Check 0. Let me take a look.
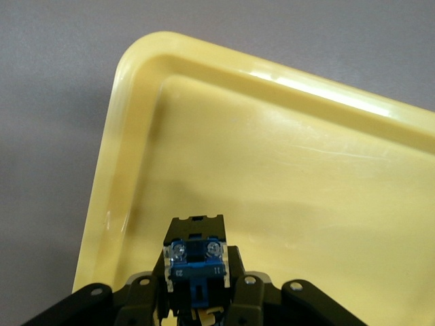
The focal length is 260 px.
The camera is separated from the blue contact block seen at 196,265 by 4.8 inches.
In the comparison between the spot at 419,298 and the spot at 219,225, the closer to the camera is the spot at 219,225.
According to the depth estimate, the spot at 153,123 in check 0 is 8.3 inches from the camera.
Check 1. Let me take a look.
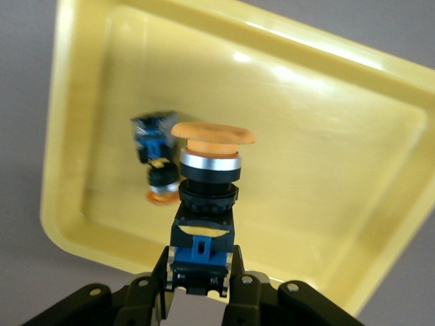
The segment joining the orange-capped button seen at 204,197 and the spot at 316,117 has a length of 6.1 inches.
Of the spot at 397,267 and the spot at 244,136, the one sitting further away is the spot at 397,267.
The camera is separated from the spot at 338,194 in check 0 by 8.3 inches.
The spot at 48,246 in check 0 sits 9.7 inches from the camera.
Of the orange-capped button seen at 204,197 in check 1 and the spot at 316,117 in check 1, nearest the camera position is the orange-capped button seen at 204,197 in check 1.
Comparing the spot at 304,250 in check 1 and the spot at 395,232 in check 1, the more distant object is the spot at 304,250 in check 1.
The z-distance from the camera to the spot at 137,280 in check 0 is 4.6 inches.
